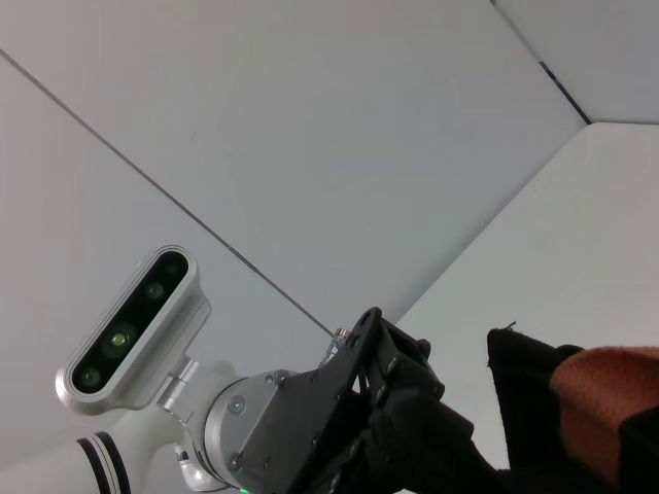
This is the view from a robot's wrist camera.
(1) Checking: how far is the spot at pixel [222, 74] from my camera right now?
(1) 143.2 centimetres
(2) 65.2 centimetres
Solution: (2) 65.2 centimetres
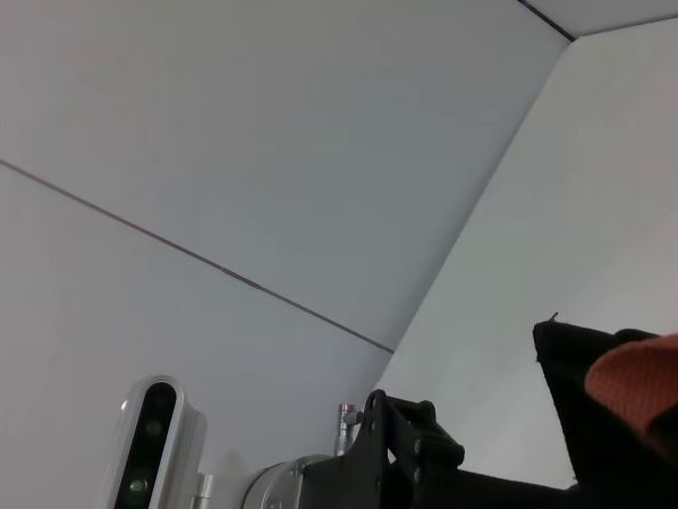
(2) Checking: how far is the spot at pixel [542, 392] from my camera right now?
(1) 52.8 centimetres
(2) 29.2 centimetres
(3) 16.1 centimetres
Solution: (1) 52.8 centimetres
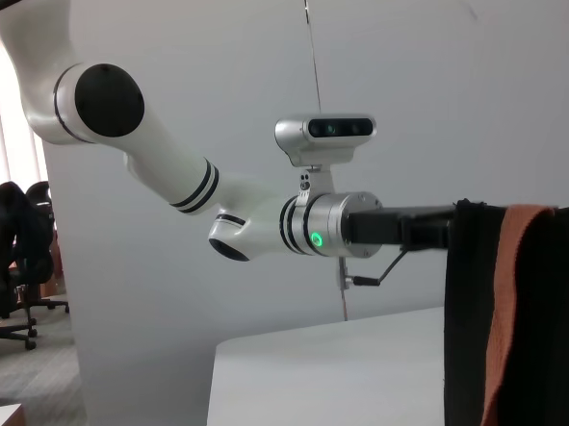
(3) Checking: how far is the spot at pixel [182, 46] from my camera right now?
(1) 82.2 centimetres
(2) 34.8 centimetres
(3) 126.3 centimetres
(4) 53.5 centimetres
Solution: (1) 82.2 centimetres
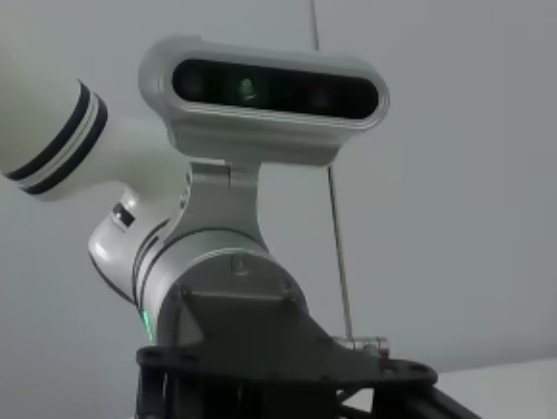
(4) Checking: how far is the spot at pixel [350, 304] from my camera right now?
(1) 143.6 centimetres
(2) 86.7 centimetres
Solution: (2) 86.7 centimetres
